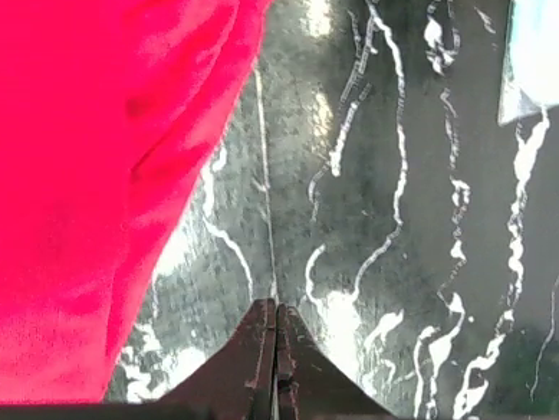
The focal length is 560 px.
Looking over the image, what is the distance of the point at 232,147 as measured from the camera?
0.188m

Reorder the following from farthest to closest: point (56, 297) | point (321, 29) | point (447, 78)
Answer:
point (447, 78)
point (321, 29)
point (56, 297)

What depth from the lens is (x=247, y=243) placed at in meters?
0.208

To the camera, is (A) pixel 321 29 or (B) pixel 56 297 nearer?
(B) pixel 56 297

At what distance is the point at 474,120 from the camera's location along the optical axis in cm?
22.8

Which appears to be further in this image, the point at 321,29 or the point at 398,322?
the point at 398,322

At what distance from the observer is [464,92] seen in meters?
0.219

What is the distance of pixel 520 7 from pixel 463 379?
0.656 ft

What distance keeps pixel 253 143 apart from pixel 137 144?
0.045 meters

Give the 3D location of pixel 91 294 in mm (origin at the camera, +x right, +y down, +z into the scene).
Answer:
(-53, 24, 158)

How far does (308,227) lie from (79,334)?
93 mm

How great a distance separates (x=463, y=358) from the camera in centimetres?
30.3

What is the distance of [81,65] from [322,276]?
0.432 ft

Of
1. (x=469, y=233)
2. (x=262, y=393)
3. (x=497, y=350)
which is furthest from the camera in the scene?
(x=497, y=350)

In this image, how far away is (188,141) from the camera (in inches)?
6.64

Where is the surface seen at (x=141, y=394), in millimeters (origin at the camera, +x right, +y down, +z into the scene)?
(-55, 73, 219)

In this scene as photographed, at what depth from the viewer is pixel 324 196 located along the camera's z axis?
213 mm

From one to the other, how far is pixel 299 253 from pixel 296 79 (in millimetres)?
69

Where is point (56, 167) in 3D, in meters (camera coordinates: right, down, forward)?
(-0.056, -0.010, 0.141)

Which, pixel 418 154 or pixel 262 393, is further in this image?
pixel 418 154

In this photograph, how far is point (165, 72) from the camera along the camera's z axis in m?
0.153

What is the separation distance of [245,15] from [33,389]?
0.126 m

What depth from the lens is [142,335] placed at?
20.6 cm
